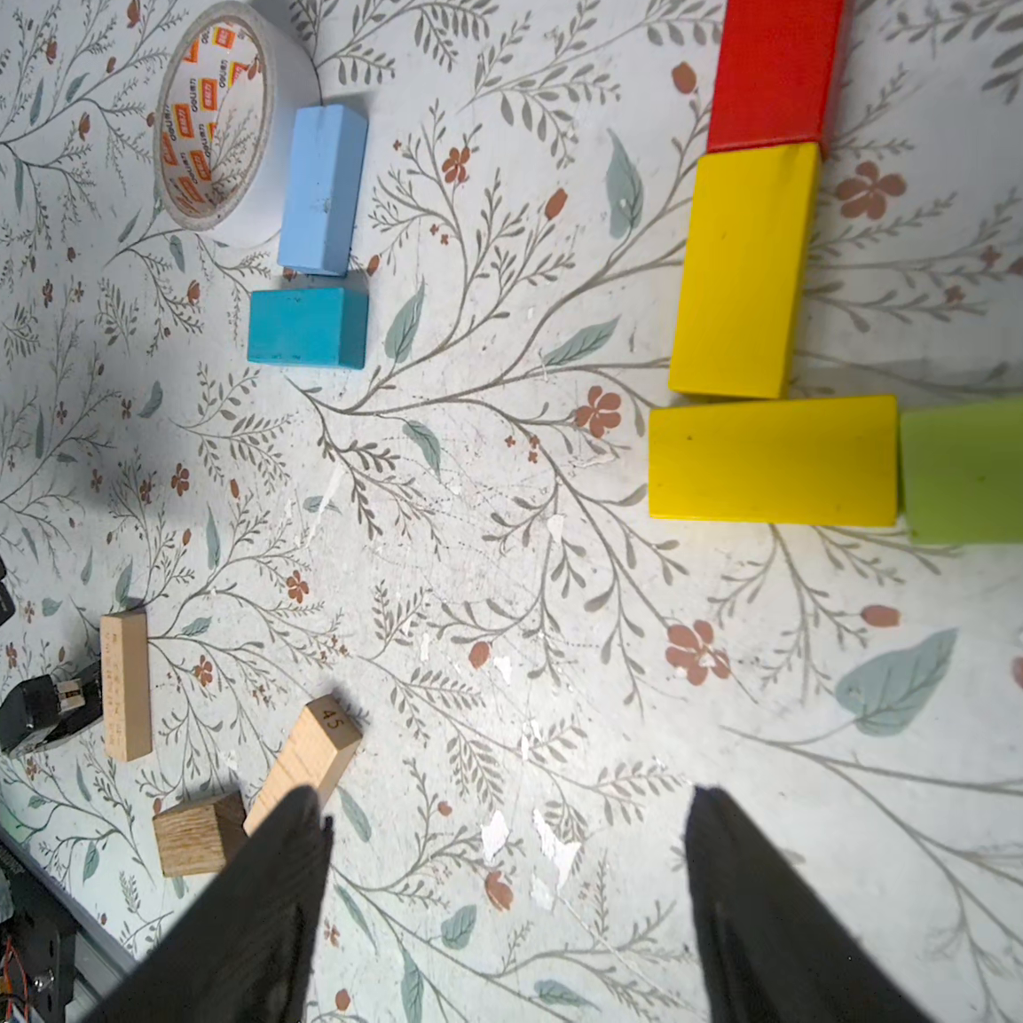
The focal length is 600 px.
Q: Can you tell whether the yellow block seen at [746, 248] is broader than 20 mm?
A: Yes
Q: To pick up the light blue block seen at [326, 155], how wide is it across (mm)?
A: 31 mm
Q: Which is further into the scene, the light blue block seen at [326, 155] or the yellow block seen at [746, 248]?
A: The light blue block
Q: What's the as-the-crow-flies distance from the tape roll seen at [238, 85] to the yellow block seen at [746, 248] (mm)?
A: 275 mm
